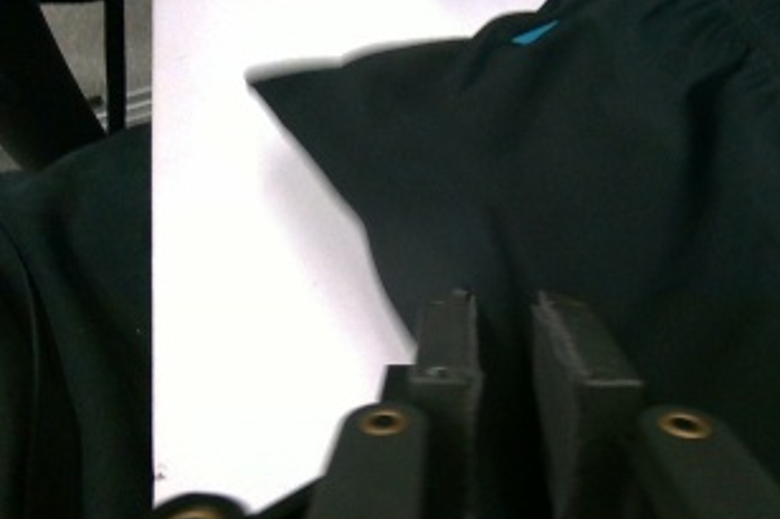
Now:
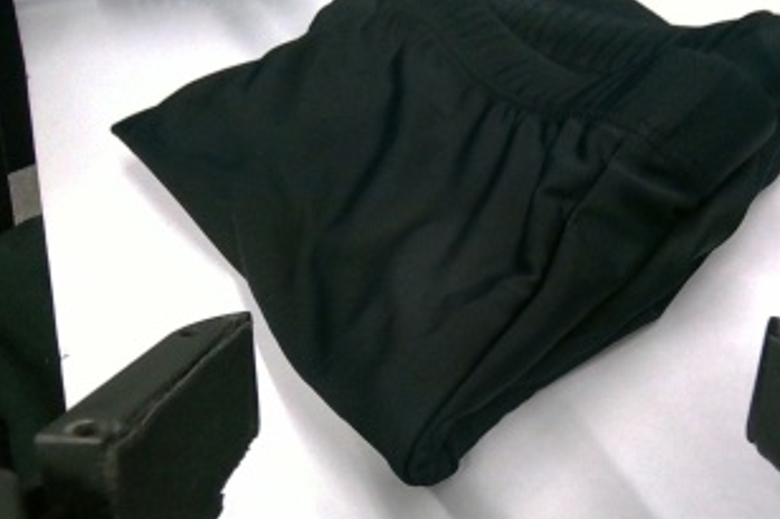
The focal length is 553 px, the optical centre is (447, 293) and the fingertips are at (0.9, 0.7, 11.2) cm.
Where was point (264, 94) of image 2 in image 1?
[488, 102]
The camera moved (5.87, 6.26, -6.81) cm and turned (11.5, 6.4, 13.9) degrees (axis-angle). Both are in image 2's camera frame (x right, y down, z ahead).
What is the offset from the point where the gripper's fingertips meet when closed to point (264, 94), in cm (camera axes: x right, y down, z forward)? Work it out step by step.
Match in image 1: (488, 102)
Lens distortion: small
Without the rotation = (488, 102) rotated by (-11.5, -6.4, -13.9) degrees = (394, 222)
Disparity in x = 394 - 264 = 130 px
Pixels from centre = 394 - 447 = -53 px
Depth = (focal length * move right - pixels from centre * move ahead) / disparity = (553 * 5.87 - (-53) * (-6.81)) / 130 = (3246.11 - 360.93) / 130 = 2885.18 / 130 = 22.2 cm
Right of the camera = (x - centre x) * depth / focal length = (264 - 447) * 22.2 / 553 = -7.3 cm
Down from the camera = (y - centre y) * depth / focal length = (94 - 293) * 22.2 / 553 = -8.0 cm
Offset = (right, down, depth) - fingertips = (-7.3, -8.0, 22.2) - (0.9, 0.7, 11.2) = (-8.2, -8.7, 11.0) cm
Is that point where the fingertips would close? no
